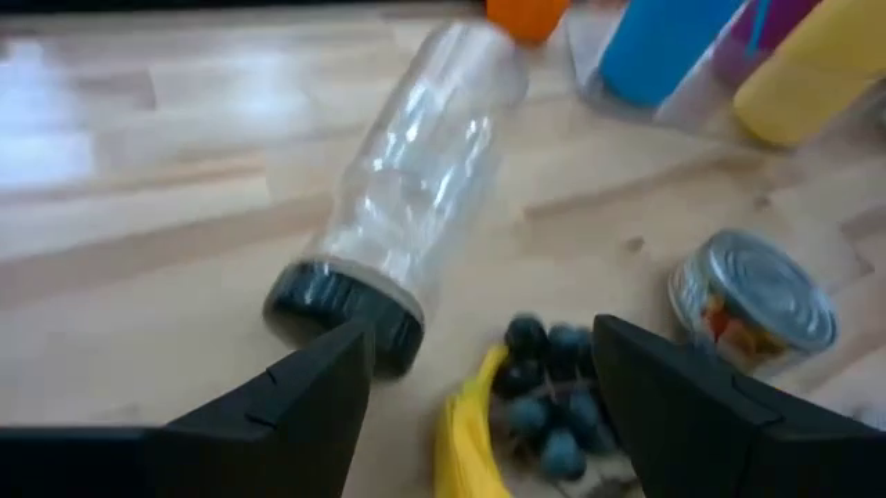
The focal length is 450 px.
Query: Ranked by vertical place in the image, with rank 1 nearest the top edge, which of the black lid located at [319, 295] or the bottle located at [825, 64] has the higher-numbered rank?
Result: the black lid
Query: If we want the bottle located at [825, 64] and the black lid located at [319, 295] less likely to touch, which way should the bottle located at [825, 64] be nudged sideways in the picture, left or right?
Result: right
Query: To avoid crossing, the arm entering from the image's right edge should take which object, the black lid located at [319, 295] or the bottle located at [825, 64]?
Result: the bottle
